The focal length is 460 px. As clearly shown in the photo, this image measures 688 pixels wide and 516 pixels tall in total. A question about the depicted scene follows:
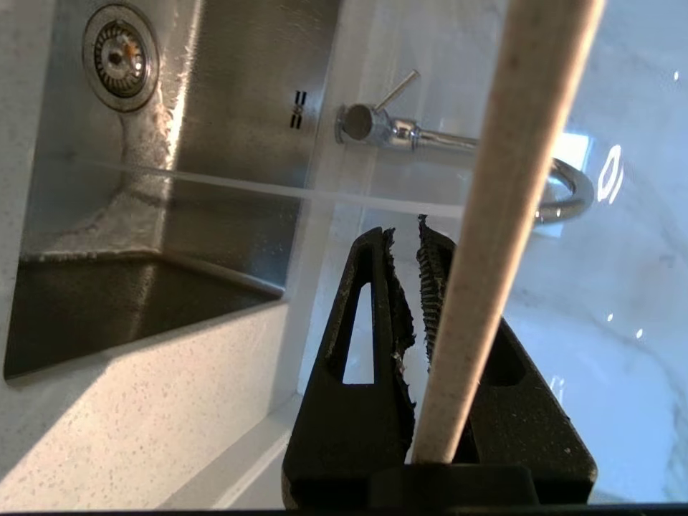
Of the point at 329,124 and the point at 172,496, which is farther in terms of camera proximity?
the point at 329,124

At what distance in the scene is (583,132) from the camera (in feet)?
2.028

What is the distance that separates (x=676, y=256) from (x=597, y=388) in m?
0.203

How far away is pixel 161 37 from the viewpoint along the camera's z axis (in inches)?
23.30

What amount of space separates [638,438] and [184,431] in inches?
22.87

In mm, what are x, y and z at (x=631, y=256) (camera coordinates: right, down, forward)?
(385, -3, 605)

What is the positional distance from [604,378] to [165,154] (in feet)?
2.205

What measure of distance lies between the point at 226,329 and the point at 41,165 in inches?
9.86

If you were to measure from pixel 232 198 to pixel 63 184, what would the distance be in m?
0.201

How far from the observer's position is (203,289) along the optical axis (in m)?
0.565

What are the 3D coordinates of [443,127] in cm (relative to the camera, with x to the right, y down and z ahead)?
(14.2, -18.7, 66.0)

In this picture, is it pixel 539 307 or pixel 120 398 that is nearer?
pixel 120 398

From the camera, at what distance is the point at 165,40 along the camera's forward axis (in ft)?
1.962

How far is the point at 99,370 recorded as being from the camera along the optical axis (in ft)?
1.003

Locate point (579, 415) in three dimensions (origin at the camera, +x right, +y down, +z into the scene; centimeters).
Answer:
(32.5, 21.7, 62.7)

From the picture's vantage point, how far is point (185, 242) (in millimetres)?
657

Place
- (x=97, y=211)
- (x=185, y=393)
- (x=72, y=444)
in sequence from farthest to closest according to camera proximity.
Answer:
(x=97, y=211), (x=185, y=393), (x=72, y=444)

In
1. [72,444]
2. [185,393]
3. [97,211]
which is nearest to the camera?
[72,444]

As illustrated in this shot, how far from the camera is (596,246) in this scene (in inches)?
24.27

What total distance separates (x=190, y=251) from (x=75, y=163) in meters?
0.187

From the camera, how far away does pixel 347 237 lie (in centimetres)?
69.2

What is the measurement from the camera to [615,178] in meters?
0.609

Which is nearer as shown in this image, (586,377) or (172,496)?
(172,496)
